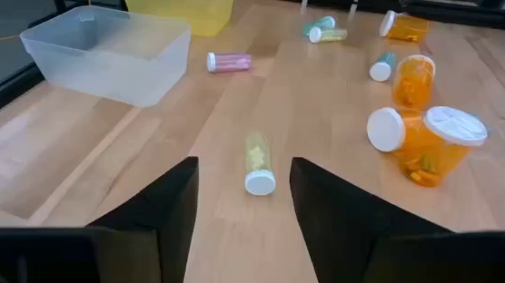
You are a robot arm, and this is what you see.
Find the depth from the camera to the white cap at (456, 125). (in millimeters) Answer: Its depth is about 250 mm.
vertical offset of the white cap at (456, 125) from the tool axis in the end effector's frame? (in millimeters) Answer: You'd move 32 mm down.
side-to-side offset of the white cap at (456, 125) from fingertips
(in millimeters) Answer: Around 194 mm to the right.
